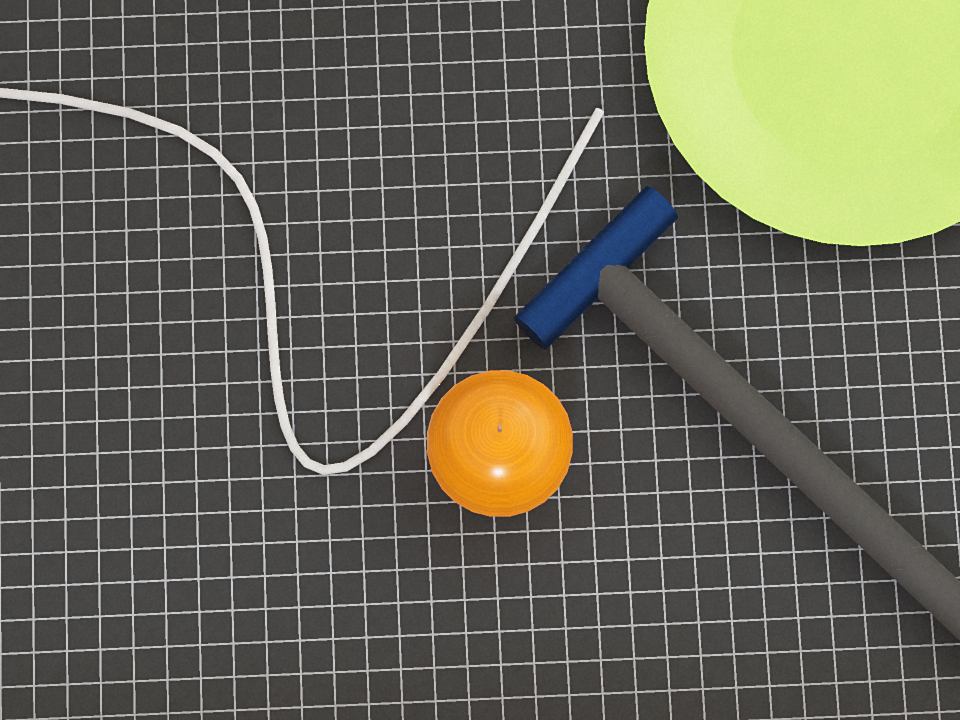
- Can you tell how far the hammer at <729, 393> is from the camera? Answer in a sentence.
- Along the camera's viewing axis, the hammer at <729, 393> is 157 cm out.
- Work out how far the spot at <93, 243> is from the camera's viewpoint. Answer in a sentence.
- Relative to the camera, the spot at <93, 243> sits at a depth of 161 cm.
- Tell me how far into the scene the spot at <331, 618> sits, measured from the camera. Answer in a sentence.
- The estimated depth of the spot at <331, 618> from the camera is 157 cm.
- How much distance separates the camera from the spot at <902, 300>? Tell me briefly.
- The spot at <902, 300> is at a depth of 160 cm.
- What's the depth of the spot at <771, 169> in this frame? Answer in a sentence.
- The estimated depth of the spot at <771, 169> from the camera is 161 cm.
- Report the depth value at the spot at <823, 47>. Answer in a sentence.
- From the look of it, the spot at <823, 47> is 163 cm from the camera.
- Estimate depth: the spot at <581, 160>. Answer in a sentence.
- The camera is separated from the spot at <581, 160> by 162 cm.
